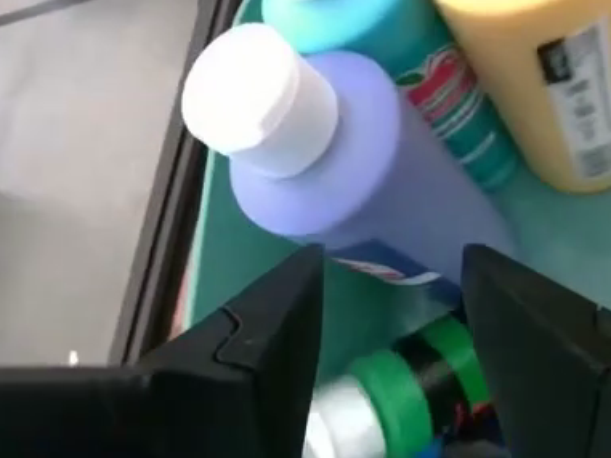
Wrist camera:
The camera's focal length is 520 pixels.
Measured from the gripper's fingertips, the farther of the lavender-blue bottle seen at (x=311, y=143) and the yellow bottle seen at (x=555, y=18) is the yellow bottle.
Carrying the yellow bottle seen at (x=555, y=18) to the green bottle seen at (x=428, y=365) means a horizontal move to the left in the frame.
With the yellow bottle seen at (x=555, y=18) as reference, camera depth of the green bottle seen at (x=428, y=365): farther.
Vertical direction of the green bottle seen at (x=428, y=365) from the yellow bottle seen at (x=555, y=18) in the frame: down
